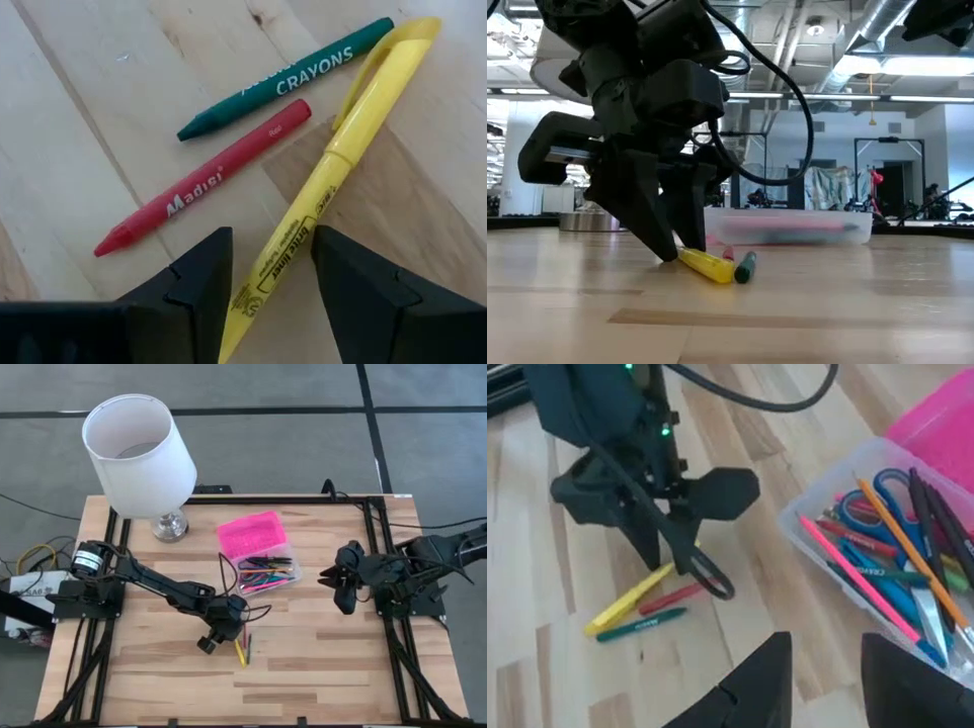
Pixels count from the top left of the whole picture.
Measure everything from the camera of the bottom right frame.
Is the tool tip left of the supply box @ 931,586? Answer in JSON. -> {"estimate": true}
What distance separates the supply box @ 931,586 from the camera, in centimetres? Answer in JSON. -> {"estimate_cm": 34.6}
